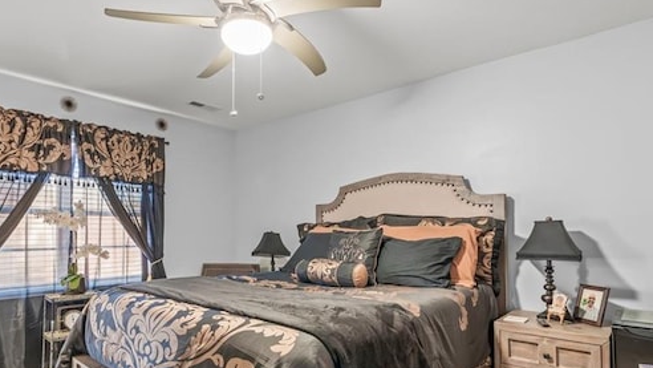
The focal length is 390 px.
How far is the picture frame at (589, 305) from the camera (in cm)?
226.8
